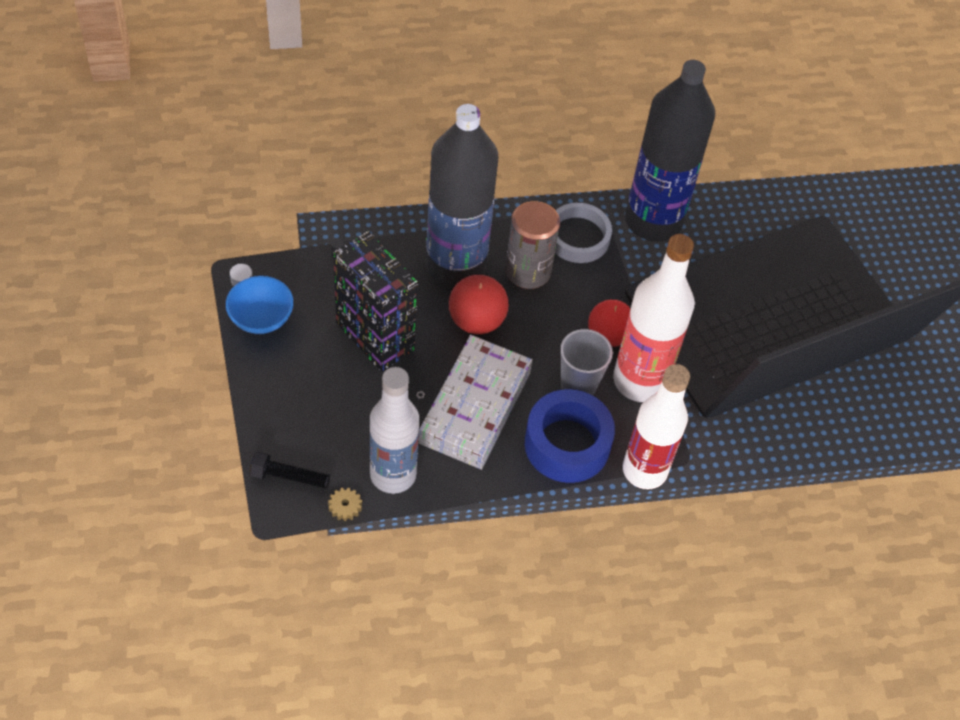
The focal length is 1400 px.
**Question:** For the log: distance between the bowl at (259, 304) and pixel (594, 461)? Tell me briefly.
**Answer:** approx 1.7 ft

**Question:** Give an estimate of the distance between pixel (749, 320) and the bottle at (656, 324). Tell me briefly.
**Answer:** About 0.9 ft, straight-line.

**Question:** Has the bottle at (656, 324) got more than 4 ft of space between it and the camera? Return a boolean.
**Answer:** true

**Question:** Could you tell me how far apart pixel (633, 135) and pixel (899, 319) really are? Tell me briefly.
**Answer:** About 4.6 ft, straight-line.

